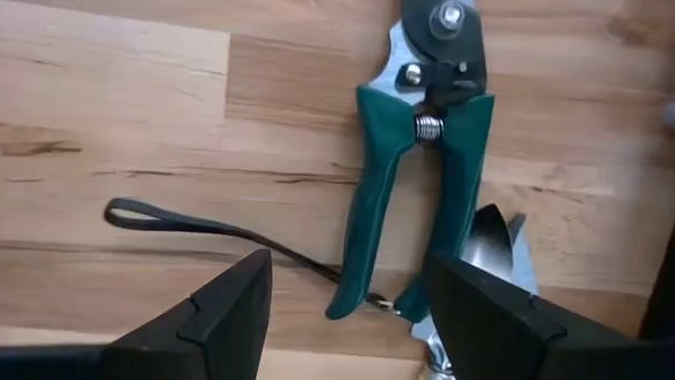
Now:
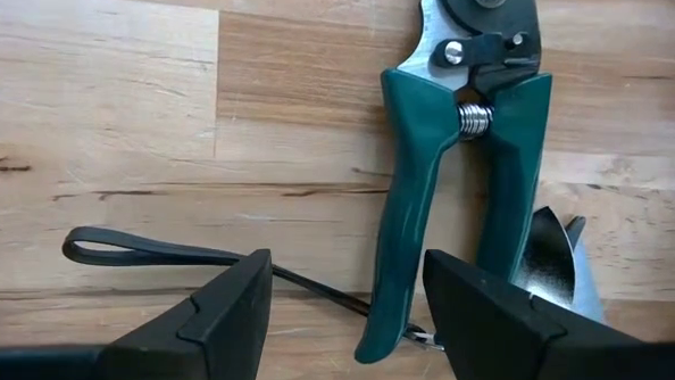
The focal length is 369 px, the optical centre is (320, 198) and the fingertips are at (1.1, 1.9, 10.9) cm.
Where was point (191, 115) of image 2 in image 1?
[204, 114]
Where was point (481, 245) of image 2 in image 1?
[433, 231]
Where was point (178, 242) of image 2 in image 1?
[192, 215]
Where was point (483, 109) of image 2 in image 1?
[436, 121]
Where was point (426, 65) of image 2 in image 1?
[392, 83]
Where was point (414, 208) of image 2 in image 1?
[374, 199]
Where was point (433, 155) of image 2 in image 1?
[391, 157]
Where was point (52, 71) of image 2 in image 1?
[98, 75]
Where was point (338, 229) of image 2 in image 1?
[318, 211]
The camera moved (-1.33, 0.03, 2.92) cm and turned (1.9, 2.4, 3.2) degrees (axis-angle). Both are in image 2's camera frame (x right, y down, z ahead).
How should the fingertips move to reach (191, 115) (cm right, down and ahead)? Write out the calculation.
In image 1: (204, 114)
Lens distortion: small
Corrected for the turn = (204, 114) rotated by (-1.9, -2.4, -3.2) degrees = (183, 133)
Shift in y = 133 − 115 = 18 px
Pixels from centre = 133 − 198 = -65 px
Depth = (focal length × move down − pixels from centre × move ahead) / shift = (369 × 0.03 − (-65) × 2.92) / 18 = (11.07 − (-189.8)) / 18 = 200.87 / 18 = 11.2 cm
Right of the camera = (x − centre x) × depth / focal length = (191 − 320) × 11.2 / 369 = -3.9 cm
Down from the camera = (y − centre y) × depth / focal length = (115 − 198) × 11.2 / 369 = -2.5 cm
From the fingertips = (right, down, depth) − fingertips = (-3.9, -2.5, 11.2) − (1.1, 1.9, 10.9) = (-5.0, -4.4, 0.3) cm
If I closed now, would that point be between the fingertips? no
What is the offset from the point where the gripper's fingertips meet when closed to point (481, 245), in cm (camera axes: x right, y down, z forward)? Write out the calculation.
In image 1: (433, 231)
Lens distortion: small
Corrected for the turn = (433, 231) rotated by (-1.9, -2.4, -3.2) degrees = (419, 237)
Shift in x = 419 − 481 = -62 px
Pixels from centre = 419 − 320 = 99 px
Depth = (focal length × move right − pixels from centre × move ahead) / shift = (369 × (-1.33) − 99 × 2.92) / (-62) = (-490.77 − 289.08) / (-62) = -779.85 / (-62) = 12.6 cm
Right of the camera = (x − centre x) × depth / focal length = (481 − 320) × 12.6 / 369 = 5.5 cm
Down from the camera = (y − centre y) × depth / focal length = (245 − 198) × 12.6 / 369 = 1.6 cm
From the fingertips = (right, down, depth) − fingertips = (5.5, 1.6, 12.6) − (1.1, 1.9, 10.9) = (4.4, -0.3, 1.7) cm
If I closed now, would that point be between the fingertips? no
